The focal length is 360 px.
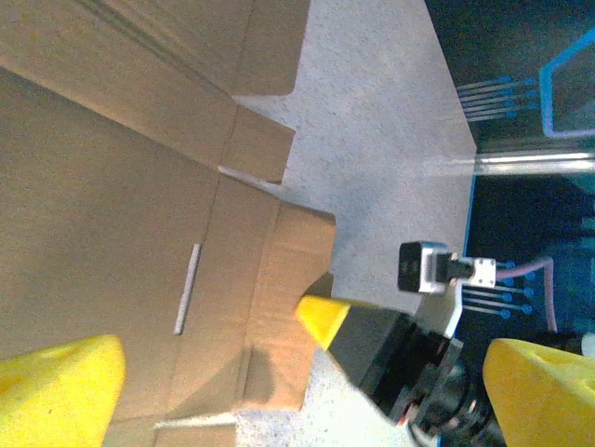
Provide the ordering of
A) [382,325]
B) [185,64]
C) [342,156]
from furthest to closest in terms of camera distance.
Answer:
1. [342,156]
2. [382,325]
3. [185,64]

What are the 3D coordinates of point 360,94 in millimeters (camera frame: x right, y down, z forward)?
(69, -141, 398)

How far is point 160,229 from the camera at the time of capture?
211 millimetres

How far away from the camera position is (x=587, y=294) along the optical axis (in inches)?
28.57

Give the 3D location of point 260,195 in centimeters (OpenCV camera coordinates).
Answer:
(-2.8, -2.1, 27.8)

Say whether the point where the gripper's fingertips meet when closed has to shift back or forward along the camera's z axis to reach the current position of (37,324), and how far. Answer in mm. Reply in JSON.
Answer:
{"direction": "forward", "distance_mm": 70}

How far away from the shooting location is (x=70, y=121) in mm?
170

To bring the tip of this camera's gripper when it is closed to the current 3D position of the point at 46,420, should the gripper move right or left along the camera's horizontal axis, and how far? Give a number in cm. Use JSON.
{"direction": "left", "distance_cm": 4.9}

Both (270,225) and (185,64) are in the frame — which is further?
(270,225)

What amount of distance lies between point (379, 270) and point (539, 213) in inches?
23.18

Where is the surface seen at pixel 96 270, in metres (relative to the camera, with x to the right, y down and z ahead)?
(-0.102, 0.024, 0.183)

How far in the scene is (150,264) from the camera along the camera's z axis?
207 mm

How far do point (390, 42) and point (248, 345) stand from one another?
1.311 ft

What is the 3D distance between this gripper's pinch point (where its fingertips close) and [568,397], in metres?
0.056

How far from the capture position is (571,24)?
21.34 inches

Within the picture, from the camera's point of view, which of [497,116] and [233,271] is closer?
[233,271]

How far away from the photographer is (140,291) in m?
0.203

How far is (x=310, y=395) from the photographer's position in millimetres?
346

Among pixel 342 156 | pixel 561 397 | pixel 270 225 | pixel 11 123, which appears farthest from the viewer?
pixel 342 156

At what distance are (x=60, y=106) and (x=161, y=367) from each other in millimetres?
151

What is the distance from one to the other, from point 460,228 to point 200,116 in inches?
27.72

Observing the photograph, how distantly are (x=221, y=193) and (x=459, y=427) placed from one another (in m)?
0.236

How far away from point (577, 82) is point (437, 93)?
0.259m

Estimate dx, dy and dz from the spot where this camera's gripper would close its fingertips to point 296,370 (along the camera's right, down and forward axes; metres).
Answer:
(-0.002, 0.087, 0.204)

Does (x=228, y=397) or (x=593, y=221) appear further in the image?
(x=593, y=221)

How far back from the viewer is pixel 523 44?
23.25 inches

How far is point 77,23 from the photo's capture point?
6.72 inches
